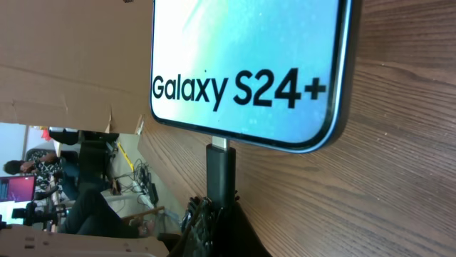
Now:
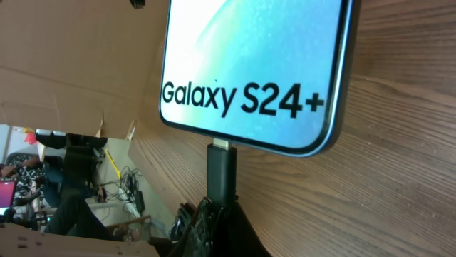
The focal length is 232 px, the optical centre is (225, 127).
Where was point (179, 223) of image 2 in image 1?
[189, 216]
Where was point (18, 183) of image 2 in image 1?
[38, 177]
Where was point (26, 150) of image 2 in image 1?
[44, 146]
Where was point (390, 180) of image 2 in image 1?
[408, 173]
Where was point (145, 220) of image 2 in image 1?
[159, 211]
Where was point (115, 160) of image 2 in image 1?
[127, 154]
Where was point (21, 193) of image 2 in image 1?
[42, 187]
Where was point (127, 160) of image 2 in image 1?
[138, 154]
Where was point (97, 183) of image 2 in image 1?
[112, 176]
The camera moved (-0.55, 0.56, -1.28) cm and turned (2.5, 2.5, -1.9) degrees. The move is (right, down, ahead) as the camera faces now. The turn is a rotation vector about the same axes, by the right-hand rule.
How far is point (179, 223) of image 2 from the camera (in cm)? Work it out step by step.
Match in image 1: (189, 216)
Lens distortion: small
Corrected for the turn = (189, 216) rotated by (-2.5, -2.5, 1.9) degrees = (175, 227)
Disparity in x = 175 − 179 = -4 px, too small to triangulate
Estimated depth ≈ 52.6 cm
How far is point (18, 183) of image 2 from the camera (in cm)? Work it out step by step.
Match in image 1: (38, 177)
Lens distortion: small
Corrected for the turn = (38, 177) rotated by (-2.5, -2.5, 1.9) degrees = (17, 183)
Disparity in x = 17 − 18 = -1 px, too small to triangulate
Estimated depth ≈ 288.3 cm
